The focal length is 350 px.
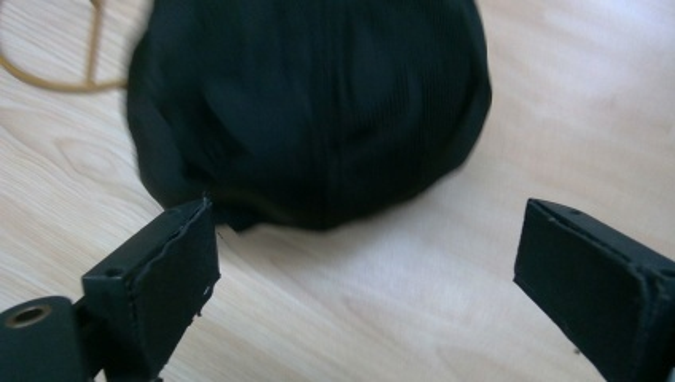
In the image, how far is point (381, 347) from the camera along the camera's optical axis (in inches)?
7.89

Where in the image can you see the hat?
[309,112]

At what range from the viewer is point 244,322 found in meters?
0.202

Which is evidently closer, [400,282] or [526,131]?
[400,282]

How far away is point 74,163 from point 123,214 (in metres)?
0.054

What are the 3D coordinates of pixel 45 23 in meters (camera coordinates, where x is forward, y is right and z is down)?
(0.272, -0.230, -0.133)

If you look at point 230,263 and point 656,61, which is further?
point 656,61

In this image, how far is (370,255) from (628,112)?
0.781ft

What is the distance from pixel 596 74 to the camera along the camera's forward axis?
0.925ft

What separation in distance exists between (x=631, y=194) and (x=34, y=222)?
0.403 m

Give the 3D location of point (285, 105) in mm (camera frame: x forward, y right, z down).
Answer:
(147, -22, -36)

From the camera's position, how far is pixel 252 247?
8.53 inches

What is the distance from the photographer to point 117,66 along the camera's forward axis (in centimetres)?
26.2

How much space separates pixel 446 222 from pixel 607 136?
0.151 m

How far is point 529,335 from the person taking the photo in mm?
206

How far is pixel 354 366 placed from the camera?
0.197 meters

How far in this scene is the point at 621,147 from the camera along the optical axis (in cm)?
25.8

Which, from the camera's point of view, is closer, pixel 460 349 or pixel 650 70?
pixel 460 349
